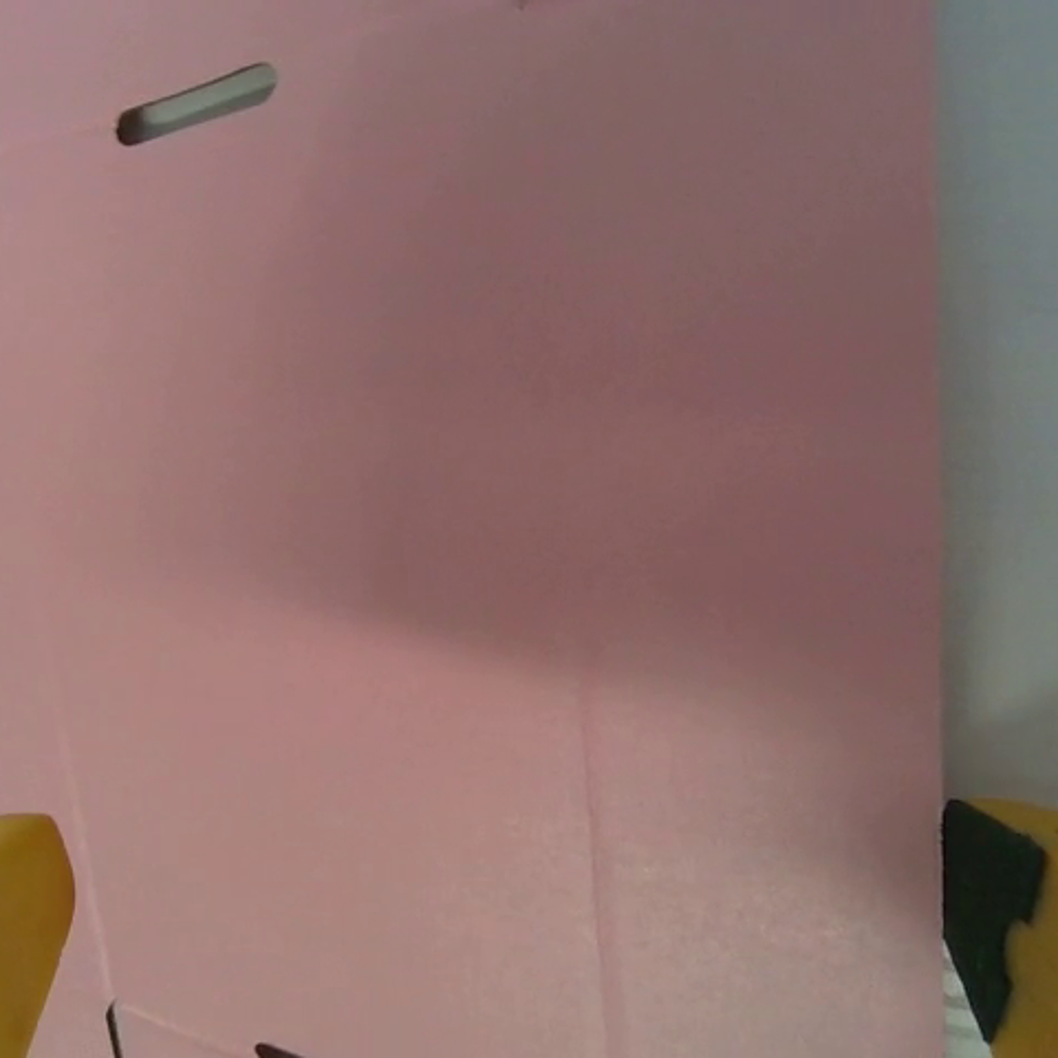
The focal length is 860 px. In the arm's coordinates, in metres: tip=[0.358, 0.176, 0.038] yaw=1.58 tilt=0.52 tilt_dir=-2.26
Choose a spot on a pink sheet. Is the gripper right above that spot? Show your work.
Pink sheet: pixel (375, 494)
Where the gripper would land: (561, 792)
Error right in the image ~ -0.026 m
Error up in the image ~ 0.037 m
Image right, in the arm's axes = (cos(yaw), sin(yaw)) = (cos(1.58), sin(1.58)) = (-0.009, 1.000)
Image up, in the arm's axes = (-sin(yaw), cos(yaw)) = (-1.000, -0.009)
Move = error right * image right + error up * image up = -0.026 * (-0.009, 1.000) + 0.037 * (-1.000, -0.009) = (-0.037, -0.026) m
Goal = tip + move = (0.358, 0.176) + (-0.037, -0.026) = (0.321, 0.150) m
Distance to move = sqrt((-0.037)**2 + (-0.026)**2) = 0.045 m
Lined up (within 0.02 m)? 0.045 >= 0.02, so no
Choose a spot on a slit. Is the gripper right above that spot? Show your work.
Slit: pixel (243, 89)
Where the gripper would land: (561, 792)
Error right in the image ~ -0.042 m
Error up in the image ~ 0.089 m
Image right, in the arm's axes = (cos(yaw), sin(yaw)) = (cos(1.58), sin(1.58)) = (-0.009, 1.000)
Image up, in the arm's axes = (-sin(yaw), cos(yaw)) = (-1.000, -0.009)
Move = error right * image right + error up * image up = -0.042 * (-0.009, 1.000) + 0.089 * (-1.000, -0.009) = (-0.089, -0.043) m
Goal = tip + move = (0.358, 0.176) + (-0.089, -0.043) = (0.269, 0.133) m
Distance to move = sqrt((-0.089)**2 + (-0.043)**2) = 0.099 m
Lined up (within 0.02 m)? 0.099 >= 0.02, so no
